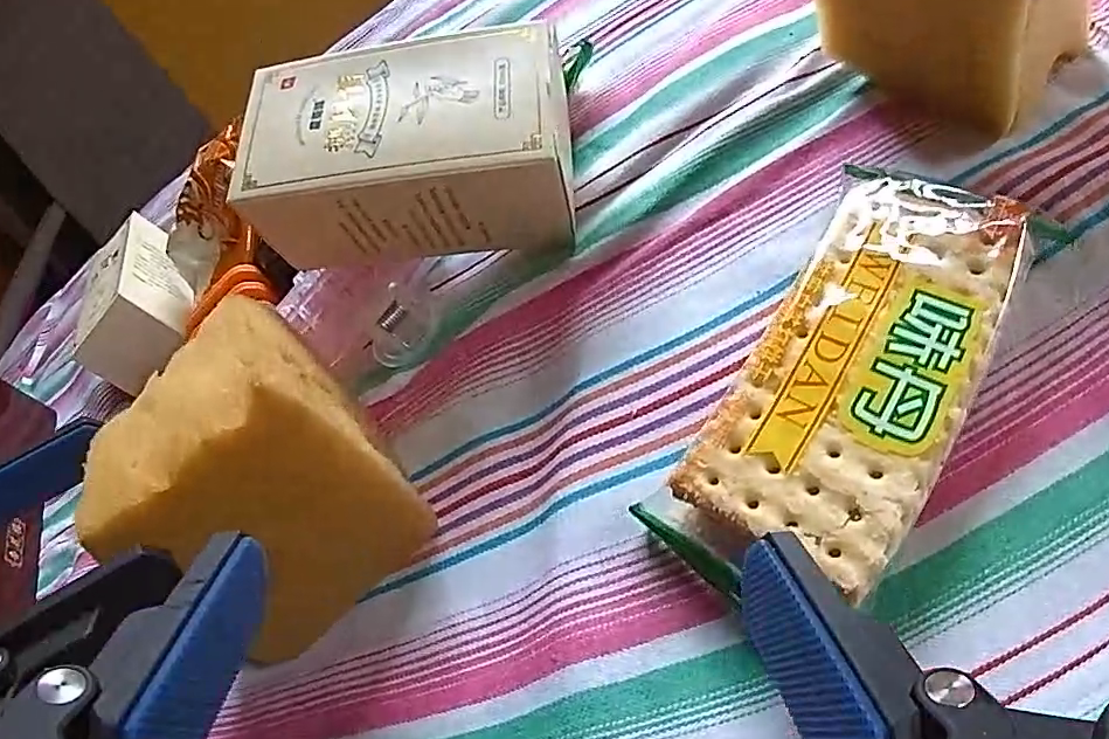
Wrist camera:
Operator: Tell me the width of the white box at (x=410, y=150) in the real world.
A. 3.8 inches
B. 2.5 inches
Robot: B.
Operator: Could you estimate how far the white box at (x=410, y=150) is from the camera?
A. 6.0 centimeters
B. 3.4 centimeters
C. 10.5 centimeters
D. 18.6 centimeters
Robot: D.
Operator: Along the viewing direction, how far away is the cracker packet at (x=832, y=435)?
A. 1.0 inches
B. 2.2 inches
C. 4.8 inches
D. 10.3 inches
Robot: C.
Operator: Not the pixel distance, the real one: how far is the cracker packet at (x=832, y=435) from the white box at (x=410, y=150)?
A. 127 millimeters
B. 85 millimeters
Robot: A.
